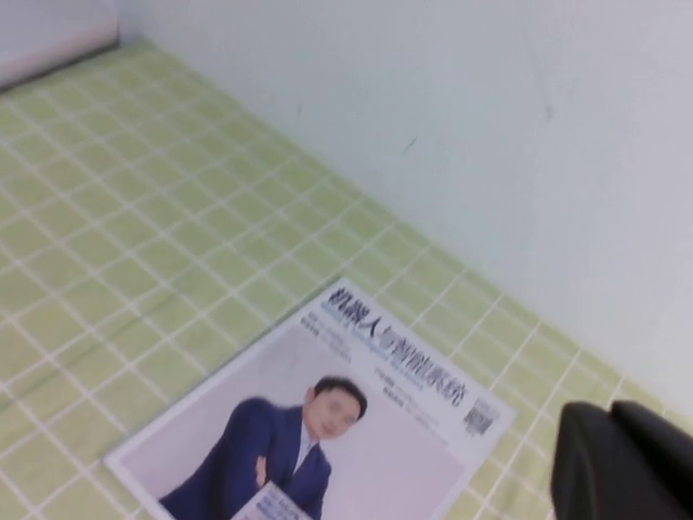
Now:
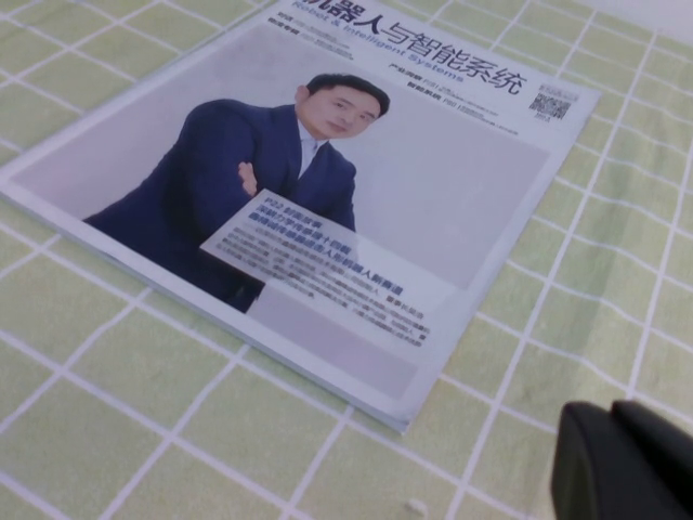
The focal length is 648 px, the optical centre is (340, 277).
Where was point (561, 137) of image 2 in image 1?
[480, 449]
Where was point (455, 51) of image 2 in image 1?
[424, 358]
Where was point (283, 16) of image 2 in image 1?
[311, 316]
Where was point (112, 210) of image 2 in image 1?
[175, 493]
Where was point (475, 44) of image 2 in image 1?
[439, 352]
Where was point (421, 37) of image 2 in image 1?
[403, 342]
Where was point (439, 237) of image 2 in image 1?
out of view
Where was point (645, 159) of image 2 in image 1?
[534, 476]
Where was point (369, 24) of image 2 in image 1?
[370, 327]
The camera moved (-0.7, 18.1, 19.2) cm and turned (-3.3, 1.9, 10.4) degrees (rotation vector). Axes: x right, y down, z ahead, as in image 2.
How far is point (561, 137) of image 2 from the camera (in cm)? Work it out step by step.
Same point in image 1: (480, 449)
Lens distortion: small
Corrected for the turn = (480, 449) rotated by (3.3, -1.9, -10.4) degrees = (481, 383)
Shift in y = 383 - 137 = 246 px
Pixels from centre = 383 - 277 = 106 px
Depth = (focal length × move down - pixels from centre × move ahead) / shift = (648 × 18.1 - 106 × 19.2) / 246 = (11728.8 - 2035.2) / 246 = 9693.6 / 246 = 39.4 cm
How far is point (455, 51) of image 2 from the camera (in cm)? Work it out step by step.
Same point in image 1: (424, 358)
Lens distortion: small
Corrected for the turn = (424, 358) rotated by (3.3, -1.9, -10.4) degrees = (412, 306)
Shift in y = 306 - 51 = 255 px
Pixels from centre = 306 - 277 = 29 px
Depth = (focal length × move down - pixels from centre × move ahead) / shift = (648 × 18.1 - 29 × 19.2) / 255 = (11728.8 - 556.8) / 255 = 11172 / 255 = 43.8 cm
